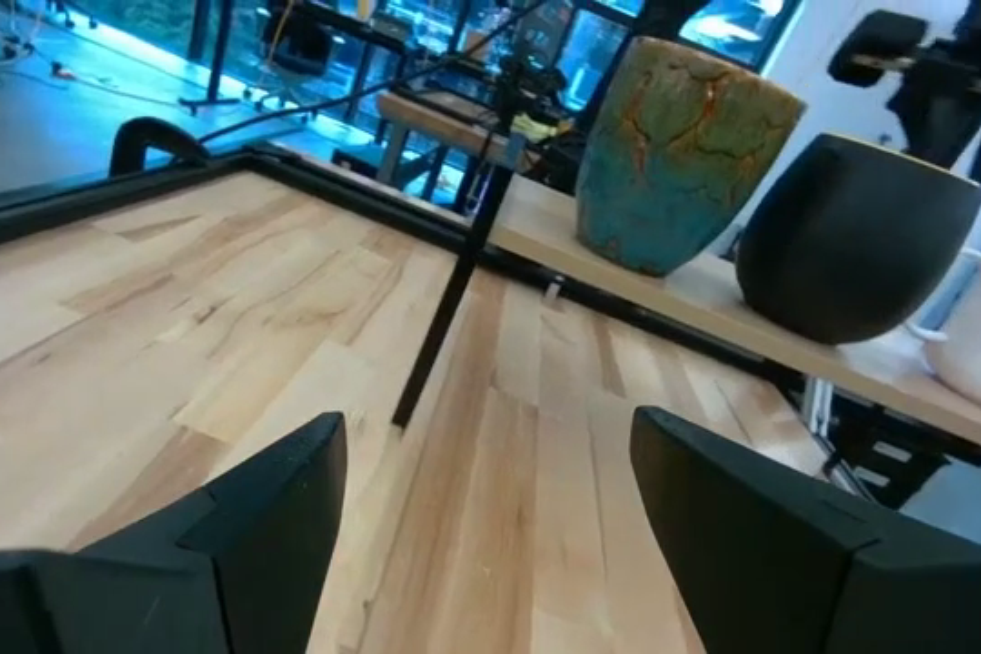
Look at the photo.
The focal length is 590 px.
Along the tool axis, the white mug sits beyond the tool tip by 232mm.
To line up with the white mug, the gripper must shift right.
